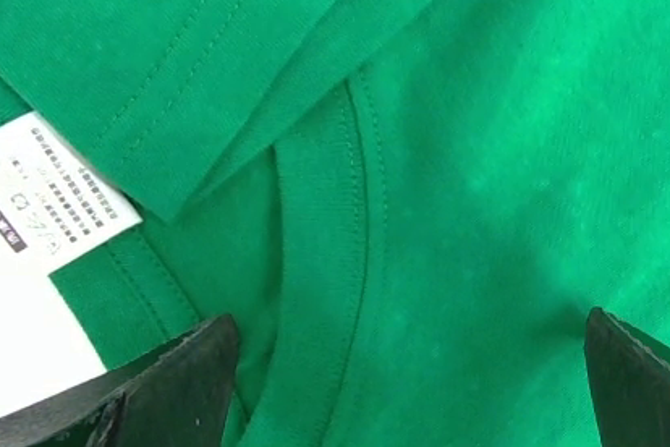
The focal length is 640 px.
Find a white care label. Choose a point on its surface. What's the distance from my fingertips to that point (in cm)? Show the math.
Where the fingertips would meet: pixel (408, 331), depth ~ 14.9 cm
White care label: pixel (38, 196), depth ~ 13.2 cm
Ahead = object depth - fingertip depth = 13.2 - 14.9 = -1.7 cm
Right of the fingertips ~ -7.8 cm
Down from the fingertips ~ -3.0 cm
Distance = sqrt(ahead**2 + right**2 + down**2) = sqrt((-1.7)**2 + (-7.8)**2 + (-3.0)**2) = 8.5 cm
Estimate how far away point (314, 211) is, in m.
0.138
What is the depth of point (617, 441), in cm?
12.6
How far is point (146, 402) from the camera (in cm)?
9.9
